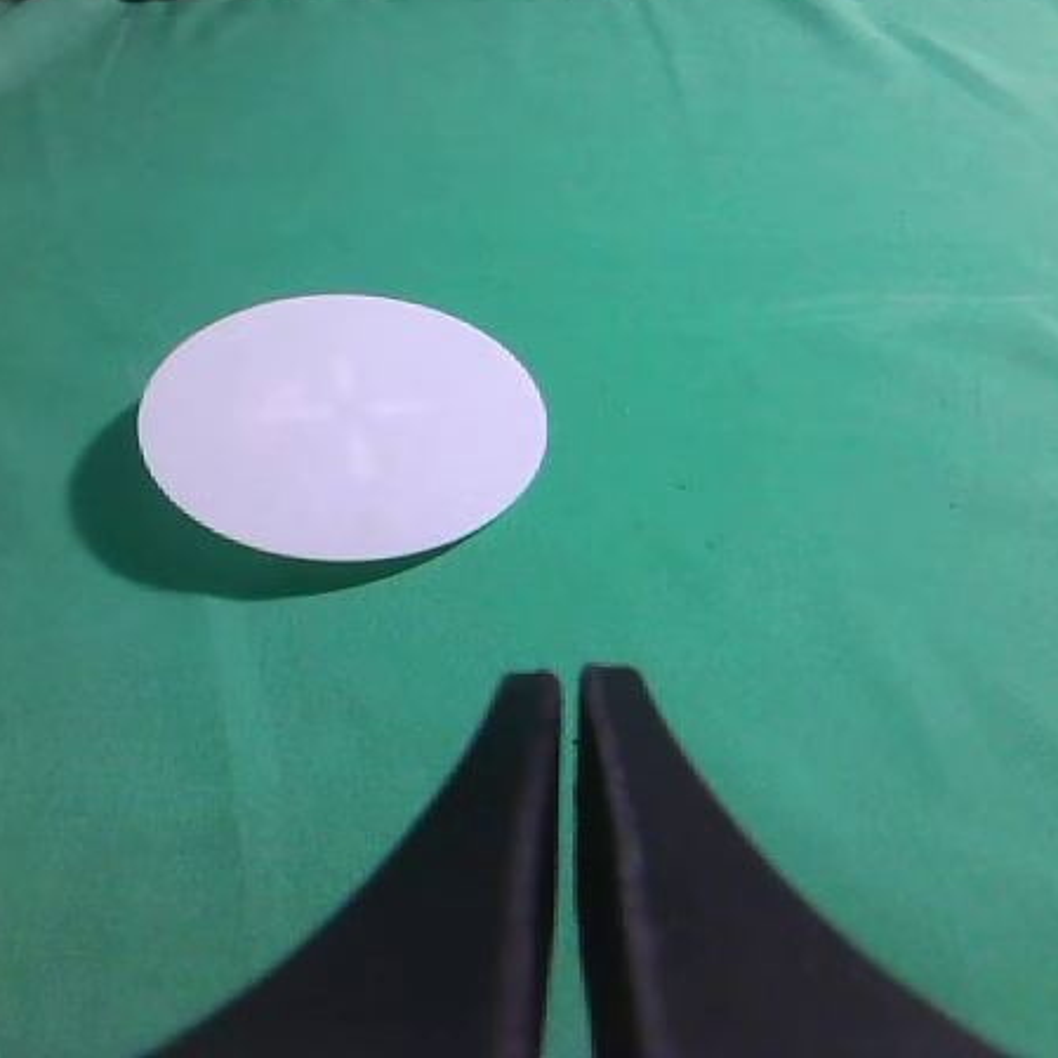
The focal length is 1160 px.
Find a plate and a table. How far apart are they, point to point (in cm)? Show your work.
Plate: pixel (342, 425), depth ≈ 34.8 cm
Table: pixel (814, 632), depth ≈ 29.1 cm
Offset in the image plane ≈ 13.9 cm
Depth offset = 34.8 - 29.1 = 5.7 cm
Distance = √(offset in the image plane² + depth offset²) = √(13.9² + 5.7²) = 15.0 cm
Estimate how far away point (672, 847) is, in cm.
8.3
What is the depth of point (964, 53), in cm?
56.8
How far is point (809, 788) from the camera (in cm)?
25.8
